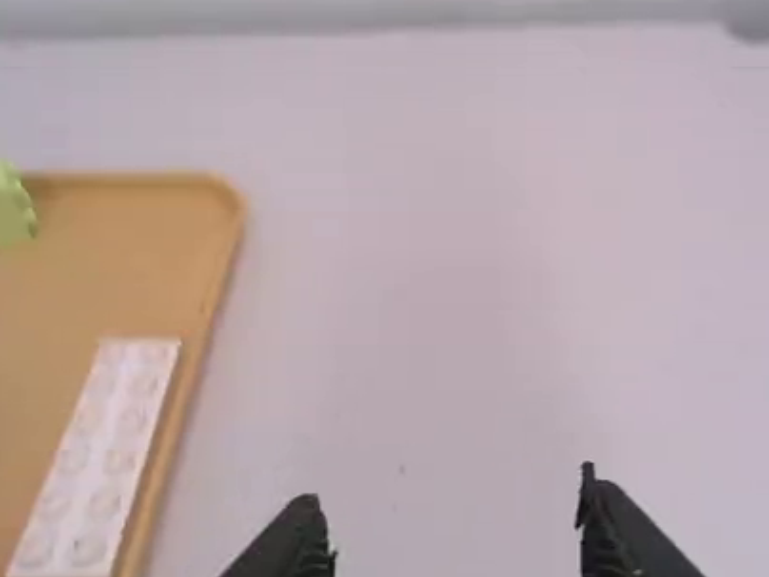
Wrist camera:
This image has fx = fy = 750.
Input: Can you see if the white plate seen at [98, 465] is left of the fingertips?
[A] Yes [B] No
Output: A
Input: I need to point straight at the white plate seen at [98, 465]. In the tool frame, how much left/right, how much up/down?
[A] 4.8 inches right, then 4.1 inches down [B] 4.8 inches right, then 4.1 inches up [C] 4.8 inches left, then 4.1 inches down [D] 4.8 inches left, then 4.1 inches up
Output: C
